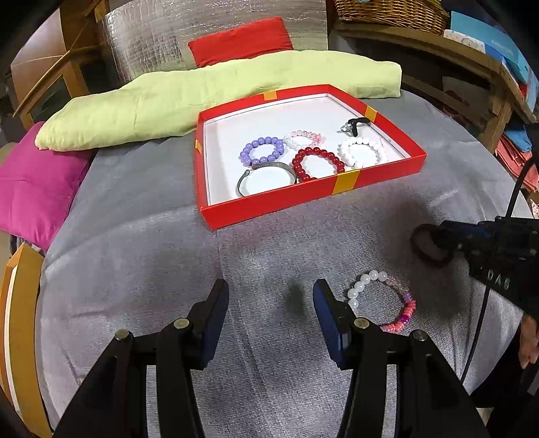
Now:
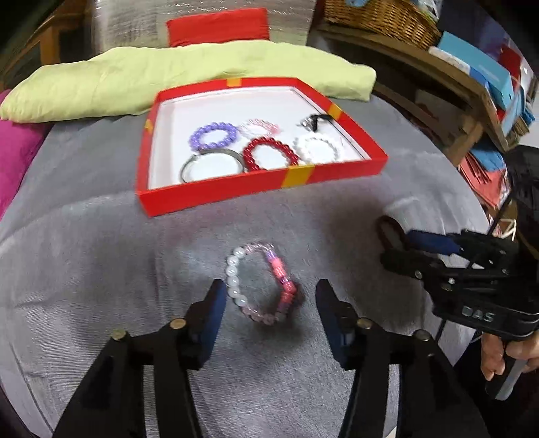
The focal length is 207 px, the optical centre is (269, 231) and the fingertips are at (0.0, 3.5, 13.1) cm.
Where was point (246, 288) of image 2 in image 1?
[307, 288]
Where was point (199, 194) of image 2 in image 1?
[257, 206]
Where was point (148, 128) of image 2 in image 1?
[198, 148]
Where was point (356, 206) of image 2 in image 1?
[402, 205]
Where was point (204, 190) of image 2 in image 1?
[262, 202]
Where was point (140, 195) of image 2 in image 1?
[202, 210]
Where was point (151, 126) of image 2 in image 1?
[200, 146]
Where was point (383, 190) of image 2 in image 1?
[425, 187]
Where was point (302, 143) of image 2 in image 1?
[345, 149]
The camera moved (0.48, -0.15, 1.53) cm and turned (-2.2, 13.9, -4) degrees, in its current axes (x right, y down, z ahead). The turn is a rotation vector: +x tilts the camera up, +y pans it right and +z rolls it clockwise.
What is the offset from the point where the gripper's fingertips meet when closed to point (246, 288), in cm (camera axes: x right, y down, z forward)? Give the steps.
Match in image 1: (307, 288)
Lens distortion: small
Without the rotation = (307, 288) rotated by (2.2, -13.9, 4) degrees = (253, 280)
Parallax in y = 280 - 288 = -8 px, too small to triangulate
Depth ≈ 13.8 cm
Right of the camera = (x - centre x) · depth / focal length = (246 - 269) · 13.8 / 207 = -1.5 cm
Down from the camera = (y - centre y) · depth / focal length = (288 - 231) · 13.8 / 207 = 3.8 cm
Offset = (right, down, depth) - fingertips = (-1.5, 3.8, 13.8) - (0.0, 3.5, 13.1) = (-1.5, 0.3, 0.7) cm
Is that point where the fingertips would close? maybe
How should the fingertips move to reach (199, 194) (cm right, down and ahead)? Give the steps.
Match in image 1: (257, 206)
Lens distortion: small
Without the rotation = (257, 206) rotated by (2.2, -13.9, 4) degrees = (207, 194)
Parallax in x = 207 - 199 = 8 px, too small to triangulate
Depth ≈ 16.2 cm
Right of the camera ≈ -5.7 cm
Down from the camera ≈ -3.0 cm
Offset = (right, down, depth) - fingertips = (-5.7, -3.0, 16.2) - (0.0, 3.5, 13.1) = (-5.7, -6.5, 3.1) cm
Is that point where the fingertips would close? no
